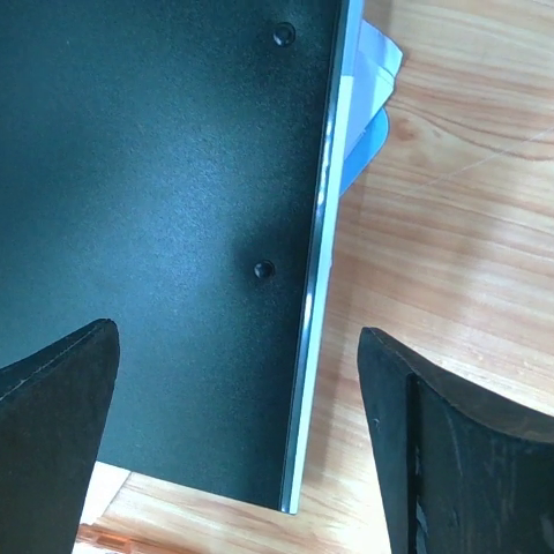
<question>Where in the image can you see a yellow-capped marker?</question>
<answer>Not found</answer>
